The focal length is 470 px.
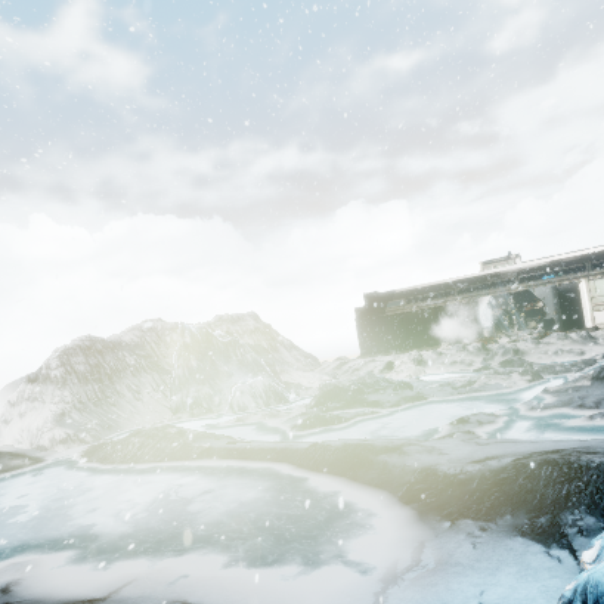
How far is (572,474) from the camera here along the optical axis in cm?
666

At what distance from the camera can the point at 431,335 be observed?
33097 millimetres

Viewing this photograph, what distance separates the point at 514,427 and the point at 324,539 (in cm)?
787

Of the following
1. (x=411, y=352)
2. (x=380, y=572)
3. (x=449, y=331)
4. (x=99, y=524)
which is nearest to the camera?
(x=380, y=572)

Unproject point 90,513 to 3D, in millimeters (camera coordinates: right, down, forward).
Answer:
(-5009, 5054, 10243)

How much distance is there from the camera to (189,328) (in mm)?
29072

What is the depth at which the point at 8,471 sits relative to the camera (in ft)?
48.8

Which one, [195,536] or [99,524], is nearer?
[195,536]

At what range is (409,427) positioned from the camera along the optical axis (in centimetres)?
1512

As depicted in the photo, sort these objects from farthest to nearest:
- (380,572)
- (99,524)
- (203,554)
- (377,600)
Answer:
(99,524) > (203,554) > (380,572) > (377,600)

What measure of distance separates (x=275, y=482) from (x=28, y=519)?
6.07 meters

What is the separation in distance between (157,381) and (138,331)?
5642 millimetres

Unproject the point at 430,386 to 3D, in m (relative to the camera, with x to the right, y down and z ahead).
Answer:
(5.66, 3.99, 21.78)

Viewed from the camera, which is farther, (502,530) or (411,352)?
(411,352)

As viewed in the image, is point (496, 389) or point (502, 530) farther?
point (496, 389)

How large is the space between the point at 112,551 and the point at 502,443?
309 inches

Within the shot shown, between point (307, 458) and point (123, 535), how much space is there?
4.49 meters

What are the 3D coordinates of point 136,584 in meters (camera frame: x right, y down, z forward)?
(-2.30, 3.95, 5.98)

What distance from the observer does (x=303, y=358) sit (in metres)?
33.4

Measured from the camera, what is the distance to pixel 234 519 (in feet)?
28.5

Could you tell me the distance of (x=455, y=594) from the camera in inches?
196

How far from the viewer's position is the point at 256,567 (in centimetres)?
642

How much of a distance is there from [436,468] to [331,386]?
11.3 metres
